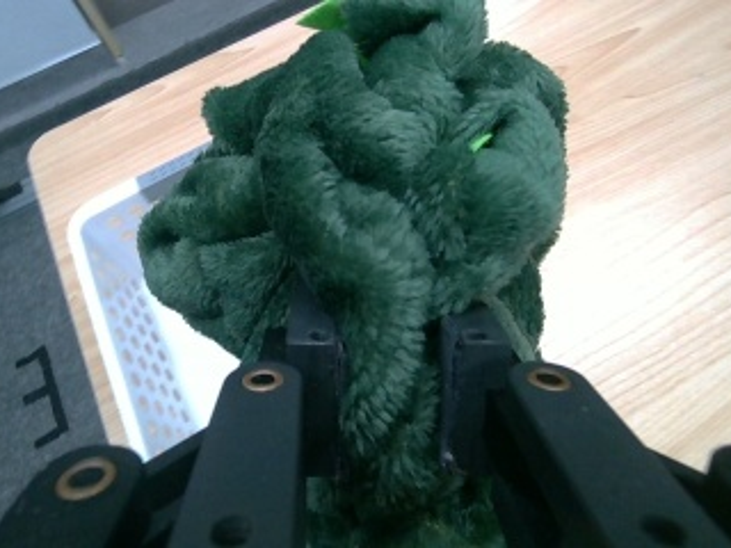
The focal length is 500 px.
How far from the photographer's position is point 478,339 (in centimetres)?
8.0

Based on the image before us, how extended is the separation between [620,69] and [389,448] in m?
0.41

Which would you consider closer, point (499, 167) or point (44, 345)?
point (499, 167)

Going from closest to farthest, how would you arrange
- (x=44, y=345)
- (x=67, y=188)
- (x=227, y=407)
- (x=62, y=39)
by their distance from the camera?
(x=227, y=407)
(x=67, y=188)
(x=44, y=345)
(x=62, y=39)

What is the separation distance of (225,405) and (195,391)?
0.25m

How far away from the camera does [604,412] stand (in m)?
0.07

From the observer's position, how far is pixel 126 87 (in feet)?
4.04

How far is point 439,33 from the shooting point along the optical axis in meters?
0.09

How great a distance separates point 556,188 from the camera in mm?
84

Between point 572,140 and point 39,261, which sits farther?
point 39,261

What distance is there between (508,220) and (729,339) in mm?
291

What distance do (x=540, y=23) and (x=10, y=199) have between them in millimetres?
1212

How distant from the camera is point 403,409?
8.3 centimetres

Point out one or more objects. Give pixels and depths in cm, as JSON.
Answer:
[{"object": "basket", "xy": [129, 332], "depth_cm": 26.6}, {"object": "plush toy", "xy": [380, 215], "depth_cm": 7.9}]

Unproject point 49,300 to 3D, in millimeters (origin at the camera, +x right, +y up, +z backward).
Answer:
(-682, -57, -1008)

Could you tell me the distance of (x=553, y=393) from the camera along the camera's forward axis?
71 millimetres

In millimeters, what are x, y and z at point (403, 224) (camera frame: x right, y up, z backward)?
(6, 8, -79)

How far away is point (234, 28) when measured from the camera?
4.225 ft
